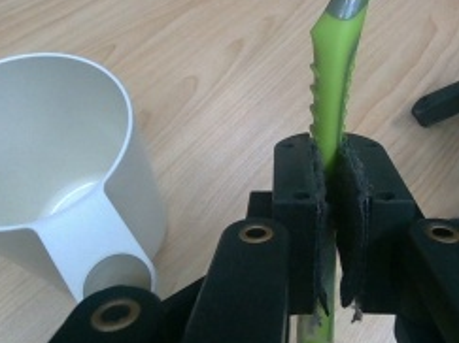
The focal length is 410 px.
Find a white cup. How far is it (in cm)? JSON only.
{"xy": [27, 174], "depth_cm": 20.1}
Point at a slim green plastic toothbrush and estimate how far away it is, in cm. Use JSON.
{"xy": [335, 32], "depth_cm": 8.0}
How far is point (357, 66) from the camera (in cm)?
30.9
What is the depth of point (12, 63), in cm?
16.0
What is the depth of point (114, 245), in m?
0.12
